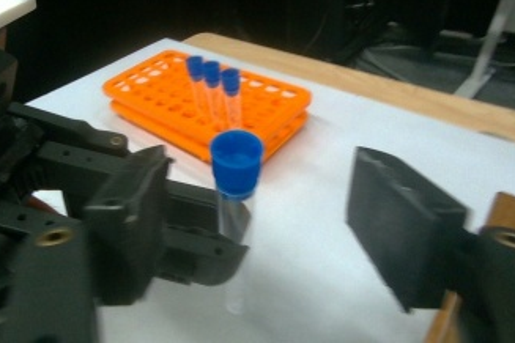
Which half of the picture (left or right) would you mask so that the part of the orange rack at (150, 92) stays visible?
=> right
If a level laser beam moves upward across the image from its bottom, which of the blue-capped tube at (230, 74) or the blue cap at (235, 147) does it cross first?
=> the blue cap
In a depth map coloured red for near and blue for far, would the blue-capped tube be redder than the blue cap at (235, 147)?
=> no
